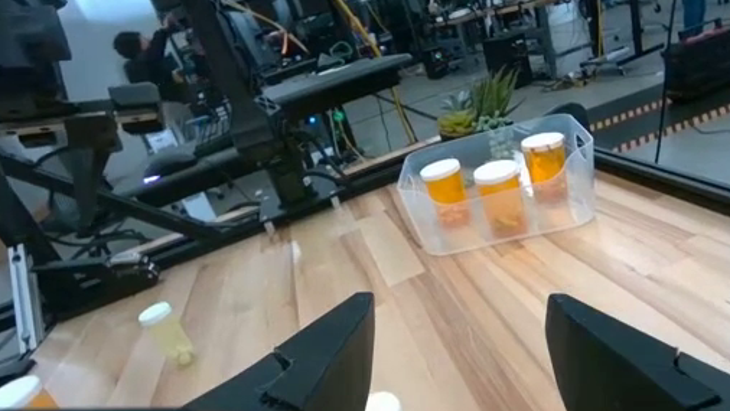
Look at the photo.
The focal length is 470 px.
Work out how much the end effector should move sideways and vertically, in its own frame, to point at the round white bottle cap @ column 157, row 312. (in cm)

25.2 cm to the left, then 16.3 cm down

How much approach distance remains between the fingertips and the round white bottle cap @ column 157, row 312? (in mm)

272 mm

